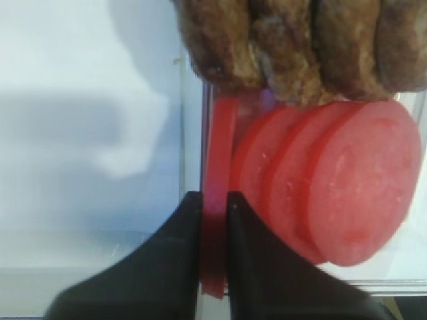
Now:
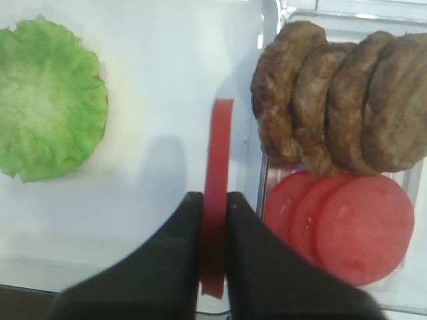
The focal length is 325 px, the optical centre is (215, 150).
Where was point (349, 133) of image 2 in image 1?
[359, 20]
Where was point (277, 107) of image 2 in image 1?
out of view
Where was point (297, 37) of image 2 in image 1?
out of view
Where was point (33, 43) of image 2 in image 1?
out of view
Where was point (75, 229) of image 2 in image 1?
out of view
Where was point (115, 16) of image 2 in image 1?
out of view
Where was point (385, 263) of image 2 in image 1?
[389, 223]
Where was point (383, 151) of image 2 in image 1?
[415, 54]
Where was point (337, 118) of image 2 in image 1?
out of view
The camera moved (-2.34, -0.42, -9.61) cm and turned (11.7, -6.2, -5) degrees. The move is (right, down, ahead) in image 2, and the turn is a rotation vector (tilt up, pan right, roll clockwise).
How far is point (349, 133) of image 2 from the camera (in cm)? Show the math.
Same point in image 1: (359, 20)
Lens distortion: small
Corrected for the turn = (359, 20) rotated by (-11.7, 6.2, 5) degrees = (402, 101)
Parallax in x = 402 - 349 = 53 px
Pixels from centre = 402 - 215 = 187 px
Depth = (focal length × move right - pixels from centre × move ahead) / parallax = (325 × (-2.34) - 187 × (-9.61)) / 53 = (-760.5 - (-1797.07)) / 53 = 1036.57 / 53 = 19.6 cm
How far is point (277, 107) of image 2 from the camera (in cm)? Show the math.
Same point in image 1: out of view, so can't triangulate
Depth ≈ 18.7 cm
